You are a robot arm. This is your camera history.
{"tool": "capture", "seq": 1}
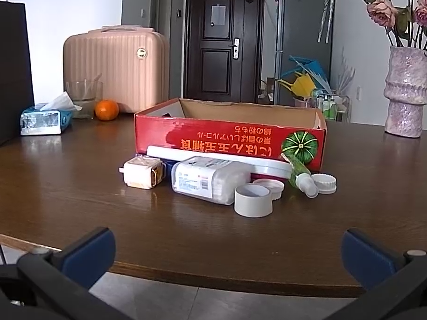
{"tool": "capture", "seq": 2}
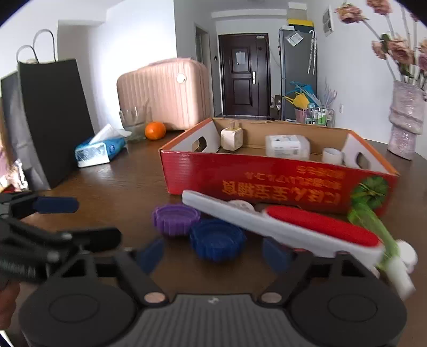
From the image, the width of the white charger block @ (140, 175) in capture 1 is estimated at 6.0 cm.
